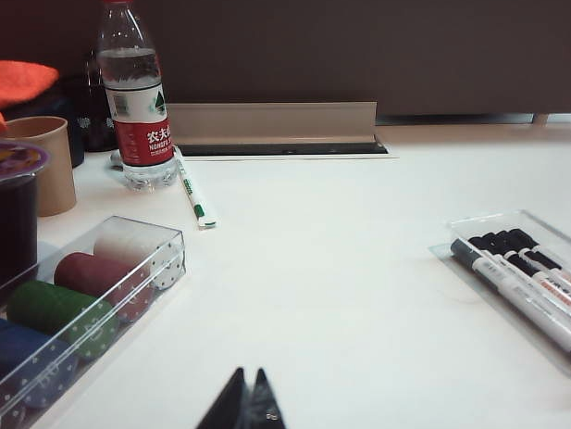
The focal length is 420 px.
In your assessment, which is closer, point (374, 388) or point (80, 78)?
point (374, 388)

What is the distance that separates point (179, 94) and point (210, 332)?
1.658 feet

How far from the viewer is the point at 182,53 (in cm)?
67.6

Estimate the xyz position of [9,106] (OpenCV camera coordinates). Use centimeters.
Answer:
(-37.3, -14.6, 57.4)

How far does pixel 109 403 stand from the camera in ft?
0.85

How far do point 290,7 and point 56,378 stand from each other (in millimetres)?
587

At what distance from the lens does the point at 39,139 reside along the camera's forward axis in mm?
439

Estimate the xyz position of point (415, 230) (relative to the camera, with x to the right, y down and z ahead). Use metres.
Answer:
(0.138, 0.017, 0.443)

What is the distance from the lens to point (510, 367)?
0.28 metres

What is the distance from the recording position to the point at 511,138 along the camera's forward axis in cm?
69.9

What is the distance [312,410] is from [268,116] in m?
0.53

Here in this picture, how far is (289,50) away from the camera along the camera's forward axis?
678 millimetres

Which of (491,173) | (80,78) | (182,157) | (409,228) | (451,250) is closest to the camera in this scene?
(451,250)

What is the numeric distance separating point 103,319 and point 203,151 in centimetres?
40.2

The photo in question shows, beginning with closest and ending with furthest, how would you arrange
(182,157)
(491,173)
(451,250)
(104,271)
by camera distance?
(104,271) < (451,250) < (491,173) < (182,157)

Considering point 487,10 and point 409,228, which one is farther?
point 487,10

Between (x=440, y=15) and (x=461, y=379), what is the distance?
0.58 metres

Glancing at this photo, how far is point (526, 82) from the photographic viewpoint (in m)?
0.72

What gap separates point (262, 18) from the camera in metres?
0.65

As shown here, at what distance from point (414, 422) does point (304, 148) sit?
47.4cm

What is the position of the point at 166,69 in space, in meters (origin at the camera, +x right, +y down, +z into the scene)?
(-0.194, -0.236, 0.688)

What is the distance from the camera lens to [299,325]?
32.0cm

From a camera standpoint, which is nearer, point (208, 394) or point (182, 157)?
point (208, 394)
